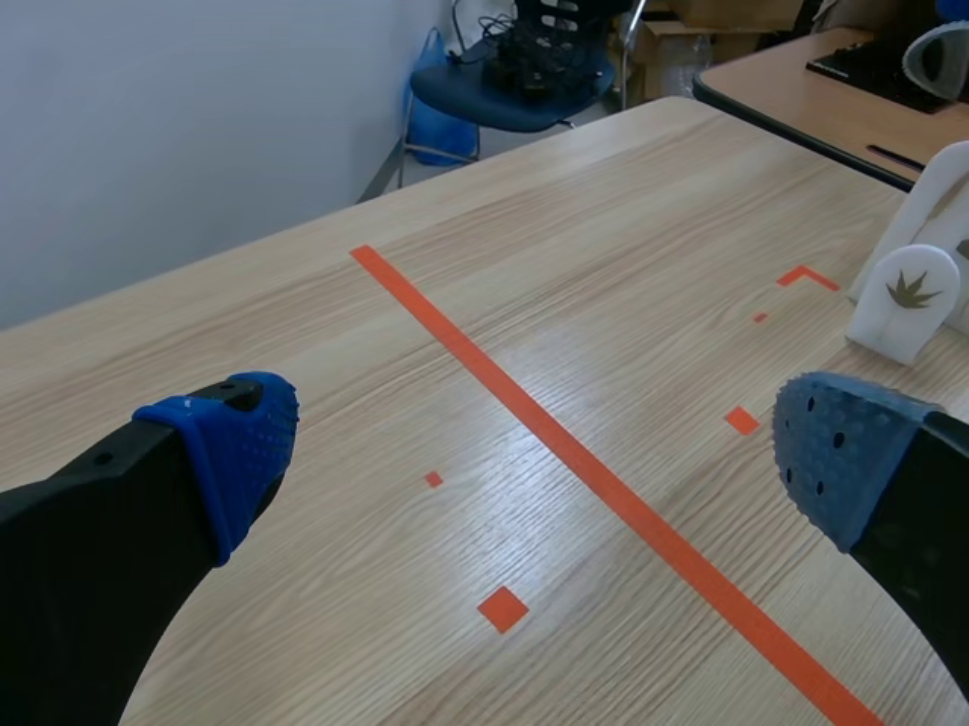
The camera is 32 centimeters above the table.
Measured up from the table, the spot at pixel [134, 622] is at 24 centimeters.
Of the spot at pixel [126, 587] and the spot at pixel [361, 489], the spot at pixel [361, 489] is lower.
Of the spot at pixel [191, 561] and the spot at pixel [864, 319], the spot at pixel [864, 319] is lower.
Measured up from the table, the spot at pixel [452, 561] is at 0 centimeters.
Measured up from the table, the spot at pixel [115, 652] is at 24 centimeters.
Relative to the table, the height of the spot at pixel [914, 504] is 25 centimeters.
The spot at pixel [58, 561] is 26 centimeters above the table.
